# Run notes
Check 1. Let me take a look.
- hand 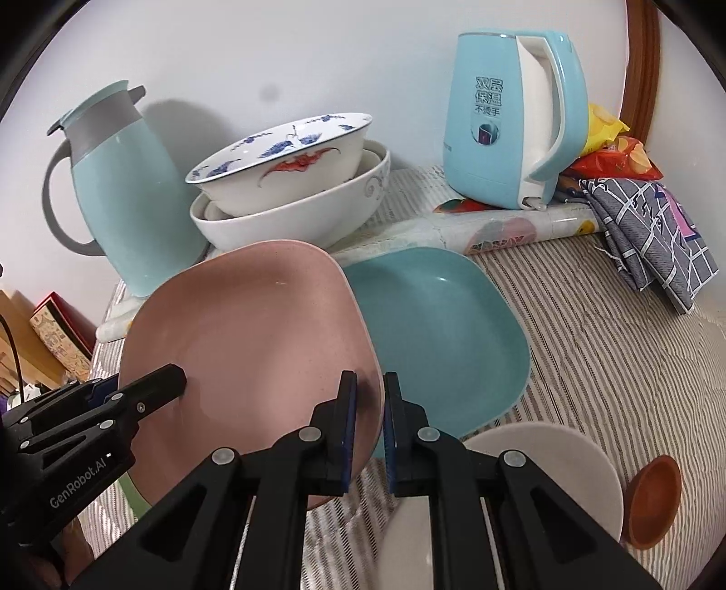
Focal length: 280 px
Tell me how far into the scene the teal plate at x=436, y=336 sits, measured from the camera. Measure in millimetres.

The distance between the camera and the teal plate at x=436, y=336 comes out to 196 mm.

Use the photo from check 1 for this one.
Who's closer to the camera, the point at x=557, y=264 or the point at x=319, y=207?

Weighing the point at x=557, y=264 against the point at x=319, y=207 for camera distance, the nearer is the point at x=319, y=207.

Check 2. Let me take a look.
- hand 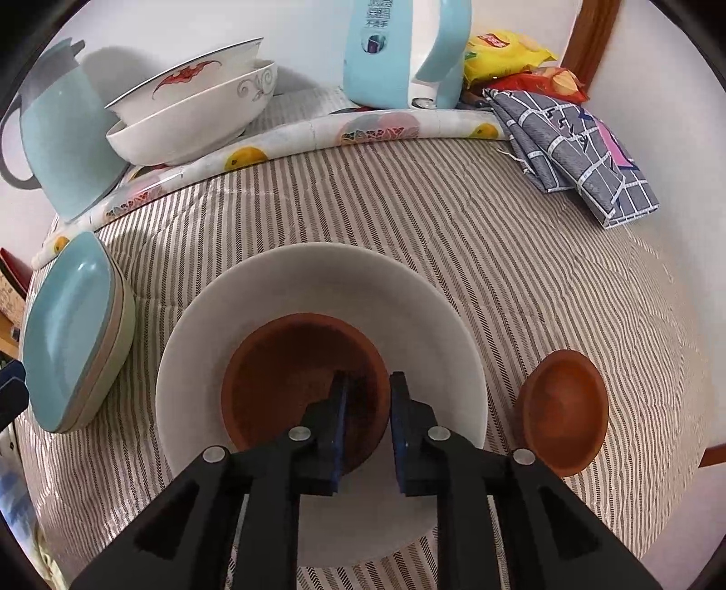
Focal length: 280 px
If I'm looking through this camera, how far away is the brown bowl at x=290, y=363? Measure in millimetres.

Measured from the camera, the brown bowl at x=290, y=363 is 122 mm away.

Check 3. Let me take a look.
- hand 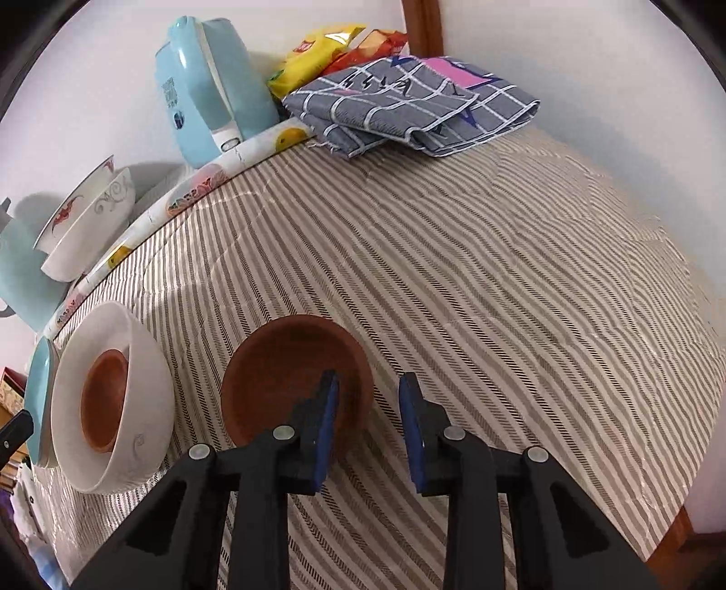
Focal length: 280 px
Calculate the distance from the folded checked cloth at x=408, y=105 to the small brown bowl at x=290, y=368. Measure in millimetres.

The distance from the folded checked cloth at x=408, y=105 to the small brown bowl at x=290, y=368 is 254 mm.

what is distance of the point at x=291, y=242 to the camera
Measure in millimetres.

In this image, the depth of the point at x=291, y=242 is roughly 197 mm.

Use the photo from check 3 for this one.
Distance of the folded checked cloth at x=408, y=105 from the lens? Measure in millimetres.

The distance from the camera to the folded checked cloth at x=408, y=105 is 216 mm.

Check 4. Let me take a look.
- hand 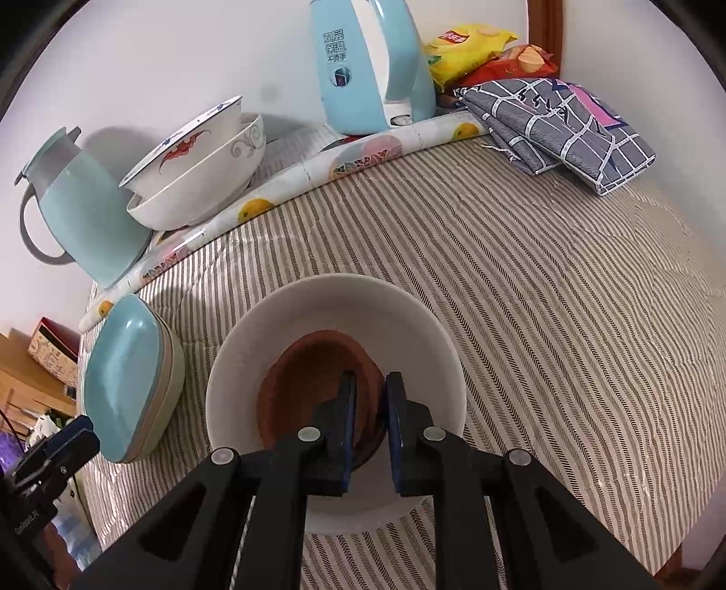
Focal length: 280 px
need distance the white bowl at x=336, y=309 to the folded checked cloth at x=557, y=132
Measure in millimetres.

From the white bowl at x=336, y=309 to the folded checked cloth at x=557, y=132 it is 270 mm.

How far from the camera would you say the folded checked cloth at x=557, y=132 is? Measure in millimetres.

The distance between the lens and the folded checked cloth at x=557, y=132 is 186 mm.

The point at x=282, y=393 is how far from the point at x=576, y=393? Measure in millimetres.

A straight line from the point at x=576, y=393 to the point at x=282, y=393 would be 183 mm long.

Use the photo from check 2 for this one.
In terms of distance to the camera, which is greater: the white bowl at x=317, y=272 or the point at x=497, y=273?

Of the white bowl at x=317, y=272 and the point at x=497, y=273, the one farther from the camera is the point at x=497, y=273.

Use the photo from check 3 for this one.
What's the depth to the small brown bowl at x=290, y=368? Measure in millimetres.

From the lens, the small brown bowl at x=290, y=368 is about 132 mm away.

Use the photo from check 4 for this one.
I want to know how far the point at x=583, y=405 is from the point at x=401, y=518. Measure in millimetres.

The distance of the point at x=583, y=405 from the point at x=401, y=518 is about 136 mm.

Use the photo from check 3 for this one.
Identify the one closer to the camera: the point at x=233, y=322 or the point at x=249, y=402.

Between the point at x=233, y=322 and the point at x=249, y=402, the one closer to the camera is the point at x=249, y=402.

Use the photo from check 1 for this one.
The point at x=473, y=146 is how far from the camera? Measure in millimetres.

Seen from the camera, the point at x=473, y=146 lies at a depth of 238 mm.

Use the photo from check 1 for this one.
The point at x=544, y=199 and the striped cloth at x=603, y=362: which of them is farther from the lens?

Comparing the striped cloth at x=603, y=362 and the point at x=544, y=199, the more distant object is the point at x=544, y=199.

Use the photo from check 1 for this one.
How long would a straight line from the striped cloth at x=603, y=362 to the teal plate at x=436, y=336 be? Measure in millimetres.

The 3D distance between the striped cloth at x=603, y=362 and the teal plate at x=436, y=336 comes to 150 mm.

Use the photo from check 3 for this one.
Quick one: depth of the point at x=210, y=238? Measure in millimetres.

From the lens, the point at x=210, y=238 is about 219 mm away.

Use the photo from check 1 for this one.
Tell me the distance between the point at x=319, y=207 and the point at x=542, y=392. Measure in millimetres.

The segment joining the point at x=319, y=207 and the point at x=542, y=392 has a length of 203 mm.

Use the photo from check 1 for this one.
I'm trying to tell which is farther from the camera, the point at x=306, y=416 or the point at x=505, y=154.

As for the point at x=306, y=416 and the point at x=505, y=154, the farther away is the point at x=505, y=154.

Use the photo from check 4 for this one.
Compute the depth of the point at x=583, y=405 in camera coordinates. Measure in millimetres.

The range from the camera to the point at x=583, y=405 is 136 mm.

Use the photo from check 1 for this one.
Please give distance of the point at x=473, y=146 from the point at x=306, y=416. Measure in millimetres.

As the crow flies, the point at x=473, y=146 to the point at x=306, y=416 is 281 mm.

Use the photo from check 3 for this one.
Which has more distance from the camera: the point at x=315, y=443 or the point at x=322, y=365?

Ranking the point at x=322, y=365 and the point at x=315, y=443 by depth, the farther comes out as the point at x=322, y=365.

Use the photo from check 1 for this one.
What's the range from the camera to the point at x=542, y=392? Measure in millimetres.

The distance between the lens and the point at x=542, y=392 is 165 mm.

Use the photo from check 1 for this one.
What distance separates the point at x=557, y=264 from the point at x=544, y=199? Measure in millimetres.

The distance from the point at x=557, y=264 to the point at x=544, y=199 is 76 mm.

